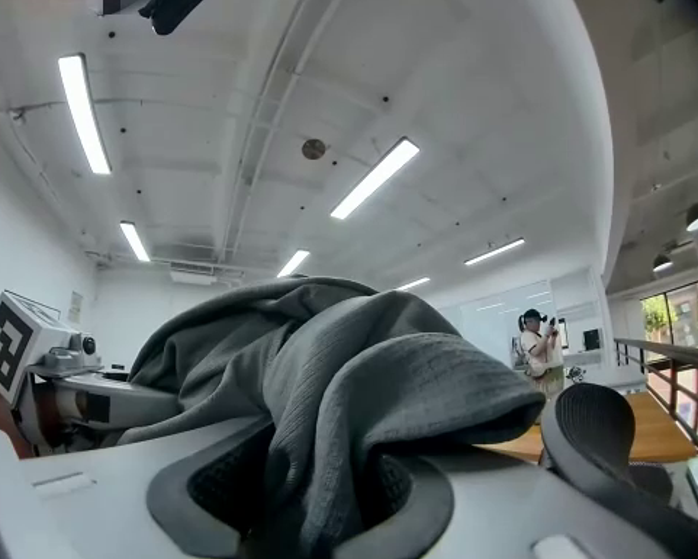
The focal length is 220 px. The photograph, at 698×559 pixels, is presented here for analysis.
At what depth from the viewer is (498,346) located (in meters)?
4.363

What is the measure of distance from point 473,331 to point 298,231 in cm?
450.1

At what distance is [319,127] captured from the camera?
2.231 m

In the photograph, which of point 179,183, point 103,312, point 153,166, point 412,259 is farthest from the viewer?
point 412,259

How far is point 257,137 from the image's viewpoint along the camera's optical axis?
209.7 centimetres

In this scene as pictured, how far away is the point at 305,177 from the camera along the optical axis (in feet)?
9.618

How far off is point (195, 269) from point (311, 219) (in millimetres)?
2626

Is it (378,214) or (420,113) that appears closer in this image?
(420,113)

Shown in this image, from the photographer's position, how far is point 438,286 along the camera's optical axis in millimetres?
5833

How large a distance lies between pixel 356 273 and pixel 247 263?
304.7 centimetres

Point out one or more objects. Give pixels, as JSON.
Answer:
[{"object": "garment", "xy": [347, 391]}]

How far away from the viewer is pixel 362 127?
7.609 ft

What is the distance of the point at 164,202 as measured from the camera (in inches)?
98.17

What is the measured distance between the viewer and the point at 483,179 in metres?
3.216

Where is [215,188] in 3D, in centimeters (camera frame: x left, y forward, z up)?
(180.3, 261.8, 134.0)

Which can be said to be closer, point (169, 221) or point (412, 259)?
point (169, 221)

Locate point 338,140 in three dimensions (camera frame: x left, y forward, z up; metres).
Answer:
(0.067, 2.439, 1.662)

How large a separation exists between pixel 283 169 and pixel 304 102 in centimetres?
96.8
